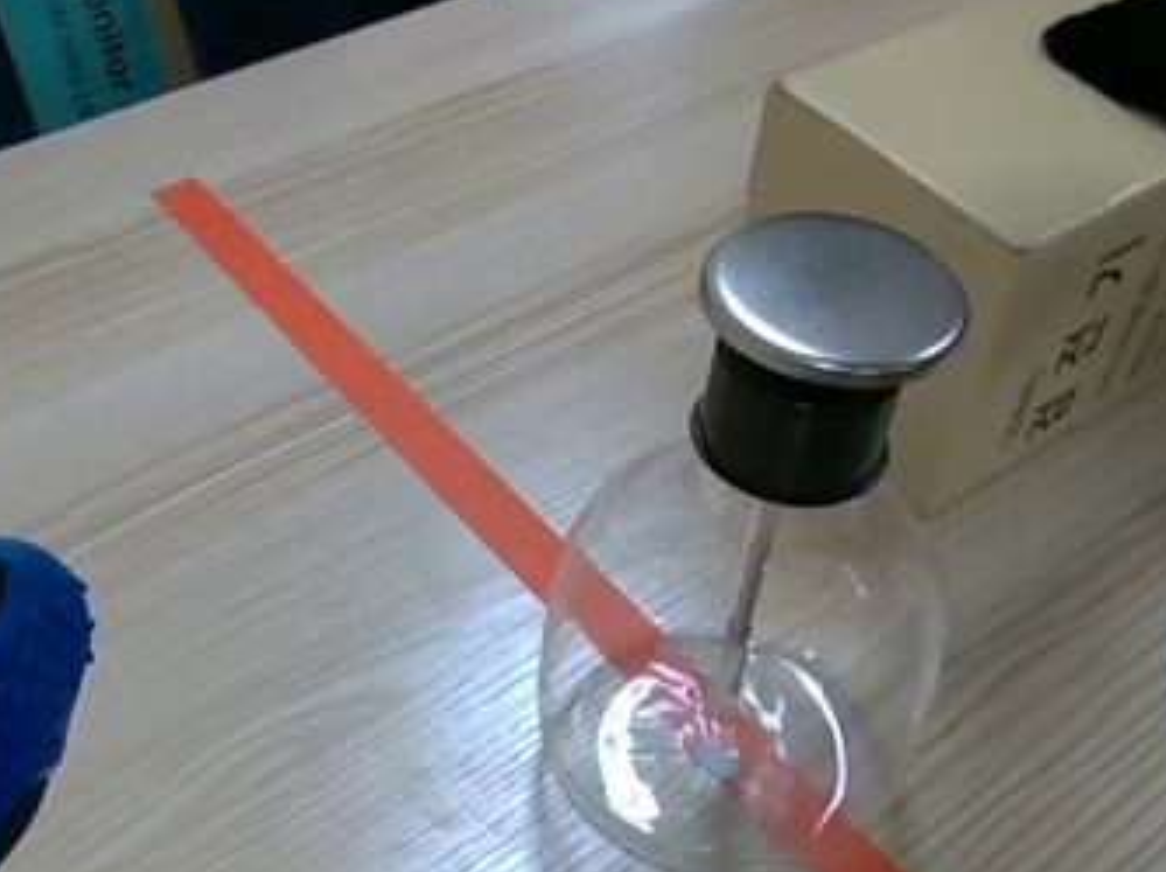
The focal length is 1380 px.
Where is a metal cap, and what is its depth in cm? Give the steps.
Location: (838, 302)
Edges: (701, 279), (964, 323)
Size in the image = sqrt((964 - 701)^2 + (323 - 279)^2) = 267 px
Real size ≈ 4.7 cm
Depth = focal length * real size / size in the image = 1380 * 4.7 / 267 = 24.3 cm
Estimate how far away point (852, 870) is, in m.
0.343
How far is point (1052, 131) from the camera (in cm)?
37.7
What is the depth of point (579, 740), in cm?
31.9
